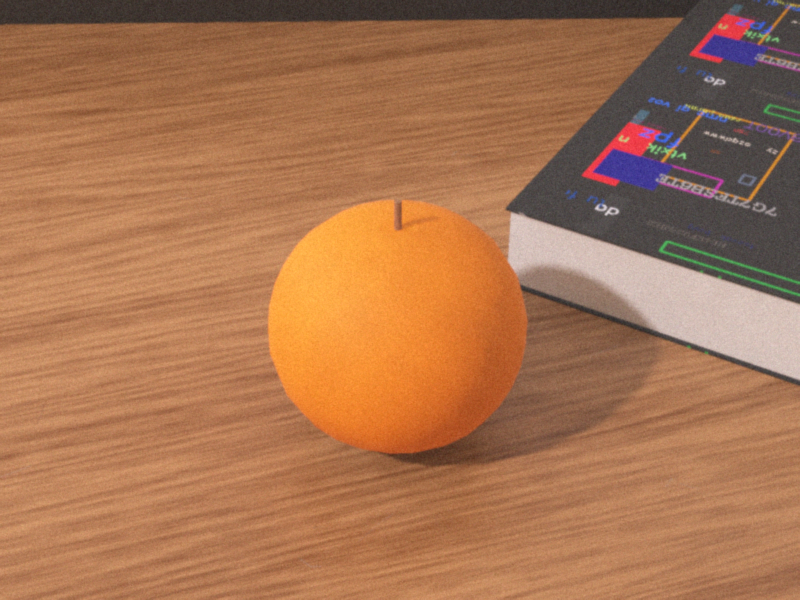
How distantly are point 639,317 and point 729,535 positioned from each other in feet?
0.34

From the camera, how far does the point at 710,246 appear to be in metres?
0.50

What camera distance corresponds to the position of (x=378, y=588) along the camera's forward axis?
41.7cm

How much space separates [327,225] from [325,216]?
129 mm

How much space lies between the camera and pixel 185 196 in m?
0.58

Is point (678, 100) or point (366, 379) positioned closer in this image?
point (366, 379)

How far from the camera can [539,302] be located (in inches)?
20.75

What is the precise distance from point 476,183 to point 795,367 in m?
0.16

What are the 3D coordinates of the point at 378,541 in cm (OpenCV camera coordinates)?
(-0.7, 7.4, 43.2)

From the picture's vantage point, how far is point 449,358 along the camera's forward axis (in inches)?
16.41

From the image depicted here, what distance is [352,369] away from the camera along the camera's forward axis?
0.42m

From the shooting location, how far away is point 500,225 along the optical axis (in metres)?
0.57

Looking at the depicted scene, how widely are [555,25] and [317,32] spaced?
0.12 meters

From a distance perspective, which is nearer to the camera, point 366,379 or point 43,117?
point 366,379

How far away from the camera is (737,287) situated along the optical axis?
48.4 centimetres

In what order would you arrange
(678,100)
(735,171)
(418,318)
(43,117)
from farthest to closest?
(43,117) > (678,100) > (735,171) > (418,318)

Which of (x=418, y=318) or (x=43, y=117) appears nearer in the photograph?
(x=418, y=318)

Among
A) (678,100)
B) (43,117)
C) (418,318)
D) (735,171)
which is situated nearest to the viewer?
(418,318)

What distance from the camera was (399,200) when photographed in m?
0.42

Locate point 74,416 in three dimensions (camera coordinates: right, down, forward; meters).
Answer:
(-0.110, 0.039, 0.476)

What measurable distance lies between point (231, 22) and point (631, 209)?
0.28m

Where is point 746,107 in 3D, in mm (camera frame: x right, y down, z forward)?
(141, -78, 573)

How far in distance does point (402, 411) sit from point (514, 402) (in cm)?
7.2
